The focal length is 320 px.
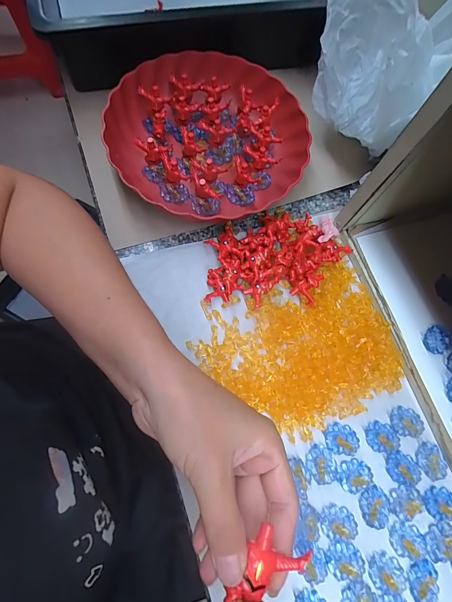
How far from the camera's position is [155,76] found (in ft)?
1.387

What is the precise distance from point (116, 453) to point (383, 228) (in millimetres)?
424

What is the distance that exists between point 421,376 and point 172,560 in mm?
360

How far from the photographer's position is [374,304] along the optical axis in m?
0.383

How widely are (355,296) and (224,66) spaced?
33.8 centimetres

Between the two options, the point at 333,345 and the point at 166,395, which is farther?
the point at 333,345

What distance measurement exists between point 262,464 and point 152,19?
0.473 meters

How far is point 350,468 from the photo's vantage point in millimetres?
333

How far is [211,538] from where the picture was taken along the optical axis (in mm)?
149

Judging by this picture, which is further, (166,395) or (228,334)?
(228,334)

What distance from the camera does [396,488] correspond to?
0.332 metres

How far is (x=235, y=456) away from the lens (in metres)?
0.169

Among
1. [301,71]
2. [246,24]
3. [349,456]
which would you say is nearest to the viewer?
[349,456]

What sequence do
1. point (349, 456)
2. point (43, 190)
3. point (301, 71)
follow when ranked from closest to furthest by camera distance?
point (43, 190) → point (349, 456) → point (301, 71)

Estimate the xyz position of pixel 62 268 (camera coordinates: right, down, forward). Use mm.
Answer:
(-108, -22, 210)

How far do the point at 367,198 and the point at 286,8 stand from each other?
24.6cm

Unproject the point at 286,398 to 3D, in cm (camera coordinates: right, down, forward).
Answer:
(6.4, 10.4, 34.0)

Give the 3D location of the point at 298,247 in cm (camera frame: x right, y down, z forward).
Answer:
(8.4, -6.3, 37.0)

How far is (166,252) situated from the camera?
1.248ft

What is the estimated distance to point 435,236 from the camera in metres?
0.406

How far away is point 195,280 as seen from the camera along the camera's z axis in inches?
14.85

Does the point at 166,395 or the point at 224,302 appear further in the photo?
the point at 224,302

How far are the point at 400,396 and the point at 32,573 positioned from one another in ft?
1.190
